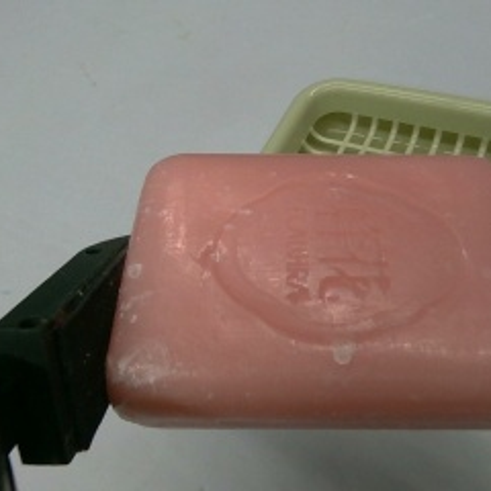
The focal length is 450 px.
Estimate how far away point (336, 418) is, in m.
0.067
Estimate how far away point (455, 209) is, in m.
0.082
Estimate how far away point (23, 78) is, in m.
0.320
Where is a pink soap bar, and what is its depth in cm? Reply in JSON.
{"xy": [334, 299], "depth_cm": 7.2}
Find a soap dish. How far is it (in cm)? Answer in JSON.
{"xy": [348, 117], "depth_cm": 21.5}
